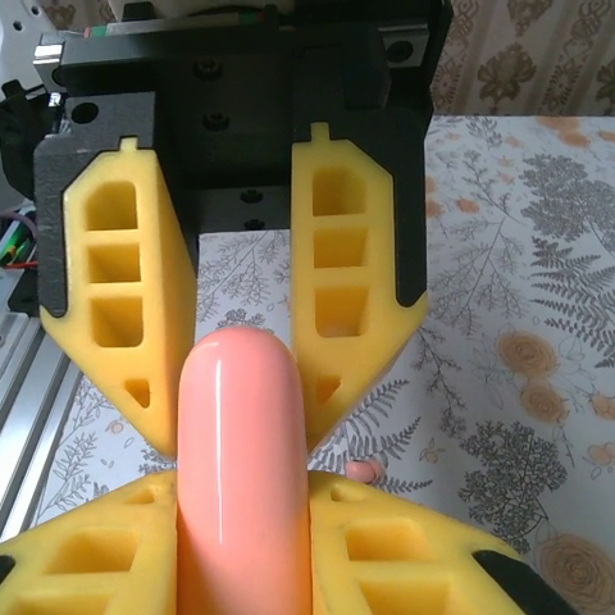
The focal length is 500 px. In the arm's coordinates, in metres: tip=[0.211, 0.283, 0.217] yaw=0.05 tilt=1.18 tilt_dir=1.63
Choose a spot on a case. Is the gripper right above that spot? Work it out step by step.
Case: at (242, 449)
Going straight down, the gripper lands at: (242, 497)
Offset right in the picture ≈ 0.000 m
Offset up in the picture ≈ -0.002 m
Picture right, in the arm's axes = (cos(yaw), sin(yaw)) = (cos(0.05), sin(0.05)) = (0.999, 0.050)
Picture up, in the arm's axes = (-sin(yaw), cos(yaw)) = (-0.050, 0.999)
Move = offset right × picture right + offset up × picture up = 0.000 × (0.999, 0.050) + (-0.002) × (-0.050, 0.999) = (0.000, -0.002) m
Goal = tip + move = (0.211, 0.283) + (0.000, -0.002) = (0.211, 0.281) m
Distance to move = √(0.000² + (-0.002)²) = 0.002 m
Lined up (within 0.02 m)? 0.002 < 0.02, so yes
